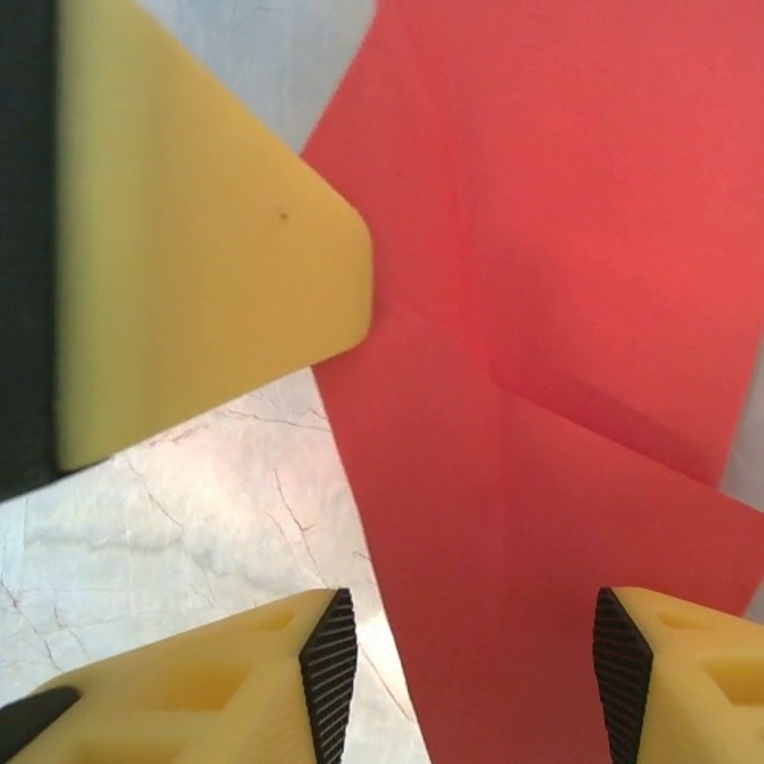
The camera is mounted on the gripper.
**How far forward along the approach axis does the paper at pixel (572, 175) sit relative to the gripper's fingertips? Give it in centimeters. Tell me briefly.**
Looks like 5.7 centimeters.

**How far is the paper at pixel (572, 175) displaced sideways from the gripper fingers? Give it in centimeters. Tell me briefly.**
About 1.9 centimeters to the right, I think.

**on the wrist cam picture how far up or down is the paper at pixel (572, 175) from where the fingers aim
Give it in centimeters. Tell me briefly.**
Move 5.6 centimeters up.

